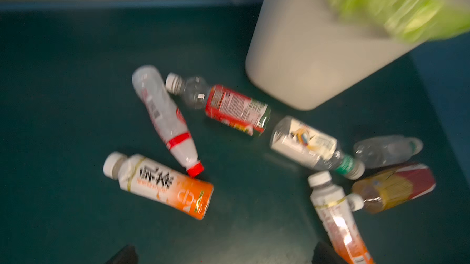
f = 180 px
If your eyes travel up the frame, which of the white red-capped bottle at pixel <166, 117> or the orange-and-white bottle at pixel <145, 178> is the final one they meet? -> the white red-capped bottle
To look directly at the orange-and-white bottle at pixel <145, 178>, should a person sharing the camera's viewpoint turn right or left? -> left
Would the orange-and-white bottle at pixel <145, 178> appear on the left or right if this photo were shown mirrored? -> right
